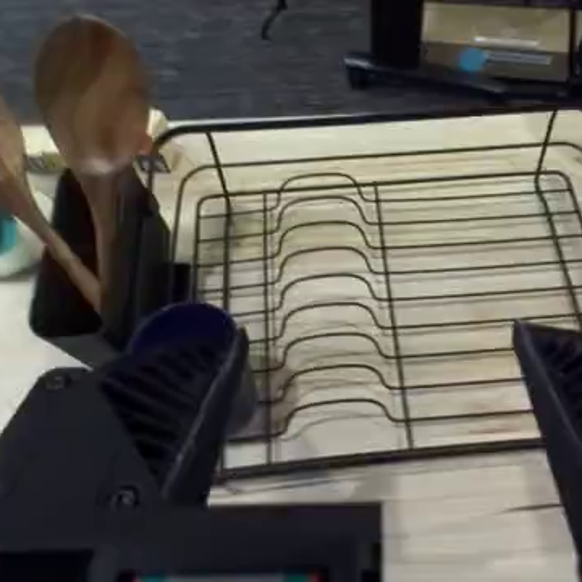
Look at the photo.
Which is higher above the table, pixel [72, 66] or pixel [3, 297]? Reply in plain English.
It's pixel [72, 66].

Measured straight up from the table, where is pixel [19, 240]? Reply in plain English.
Its height is 32 millimetres.

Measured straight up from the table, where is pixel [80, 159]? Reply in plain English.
Its height is 178 millimetres.

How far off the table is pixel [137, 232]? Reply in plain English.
Its height is 101 millimetres.

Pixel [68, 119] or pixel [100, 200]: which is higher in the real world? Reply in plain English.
It's pixel [68, 119].

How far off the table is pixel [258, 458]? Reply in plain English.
It's 0 millimetres up.

